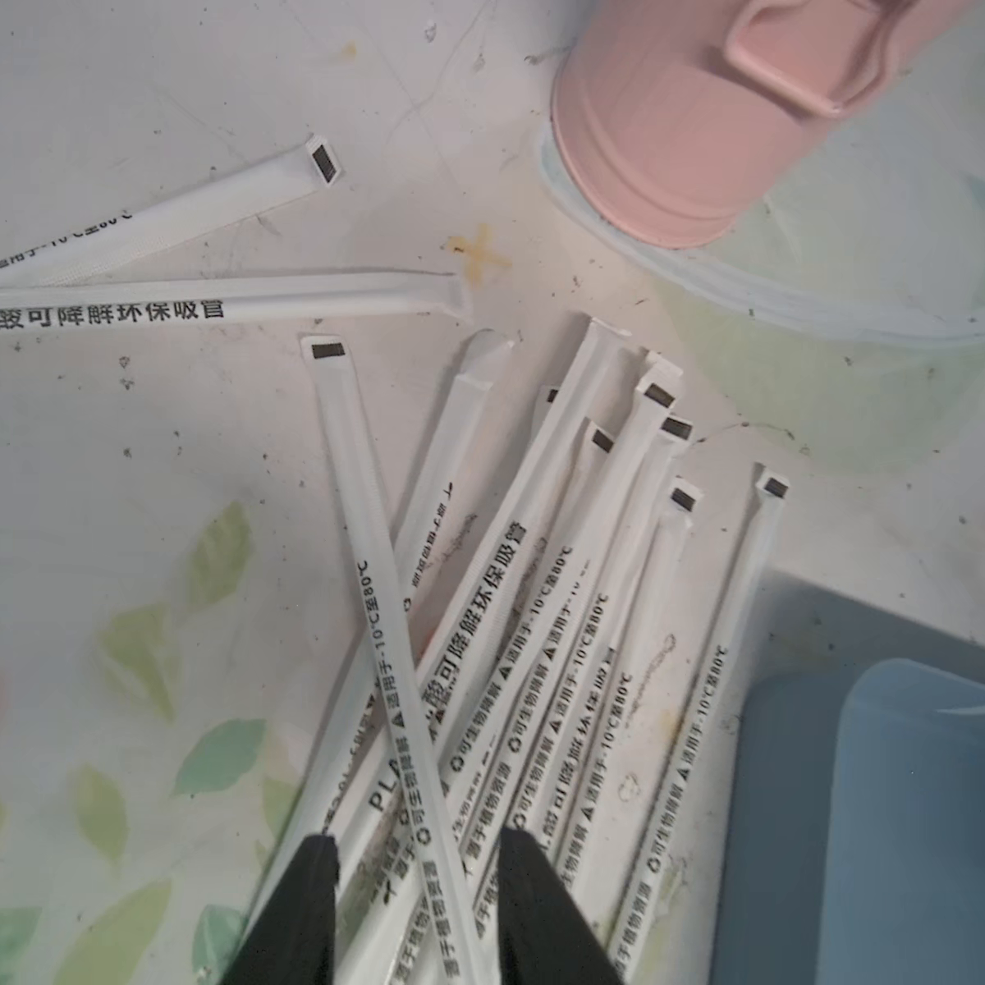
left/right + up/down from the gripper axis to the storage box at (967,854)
right: 0.218 m, down: 0.117 m

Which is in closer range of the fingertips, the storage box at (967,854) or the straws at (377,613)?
straws

